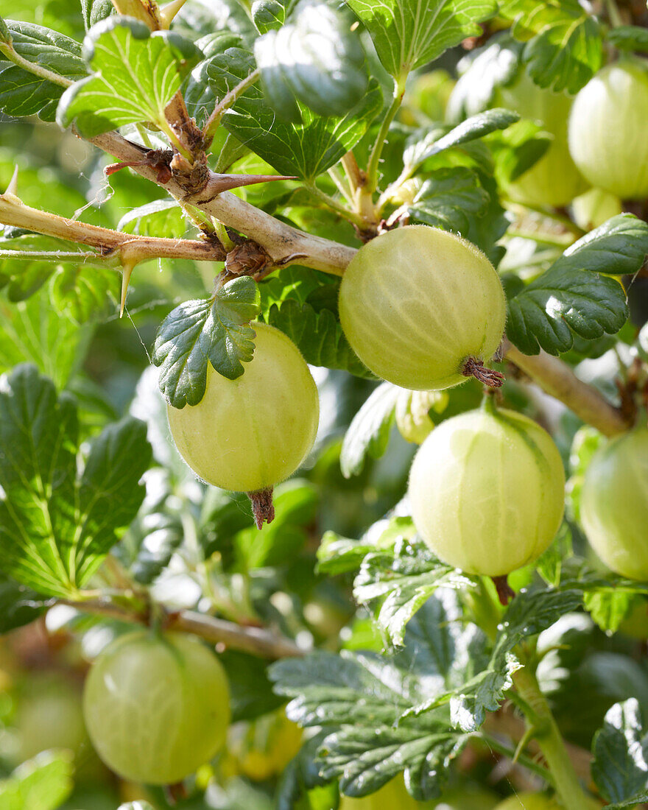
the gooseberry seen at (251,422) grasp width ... 1.7 centimeters
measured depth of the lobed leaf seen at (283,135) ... 12.7 centimeters
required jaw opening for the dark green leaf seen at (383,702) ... 2.7 centimeters
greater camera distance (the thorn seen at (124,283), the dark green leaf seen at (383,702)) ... The dark green leaf
